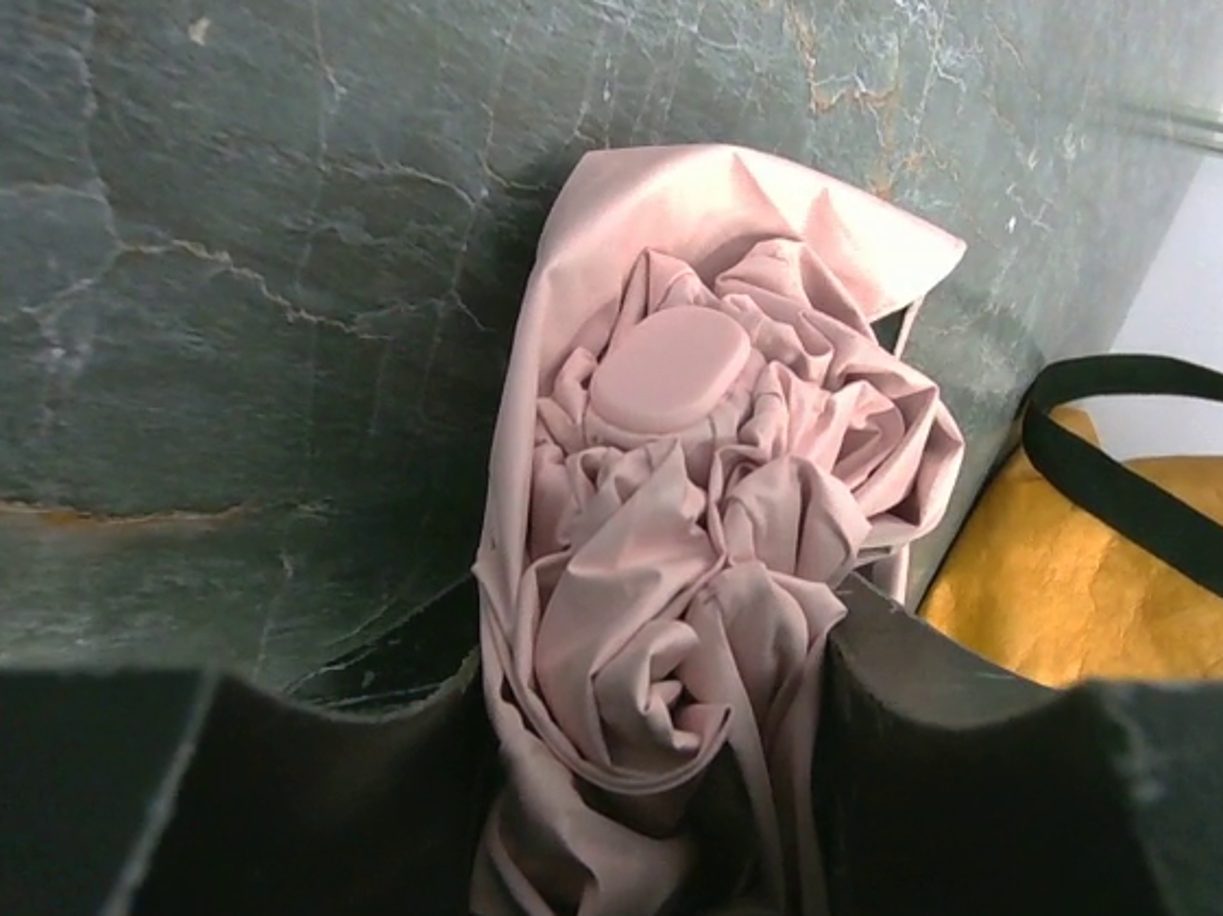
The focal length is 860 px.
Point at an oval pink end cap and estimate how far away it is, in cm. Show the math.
Pixel: (674, 365)
Opposite edges: (615, 424), (725, 314)
Span in the image = sqrt((725 - 615)**2 + (424 - 314)**2) = 156 px
Actual span ~ 1.9 cm
Distance = focal length * actual span / span in the image = 860 * 1.9 / 156 = 10.5 cm
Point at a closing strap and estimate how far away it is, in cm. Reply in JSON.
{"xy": [1091, 478], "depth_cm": 45.8}
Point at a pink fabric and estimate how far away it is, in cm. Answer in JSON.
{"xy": [659, 570], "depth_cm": 9.1}
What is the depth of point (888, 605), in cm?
9.7
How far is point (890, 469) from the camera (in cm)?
11.4
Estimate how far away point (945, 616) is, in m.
0.48
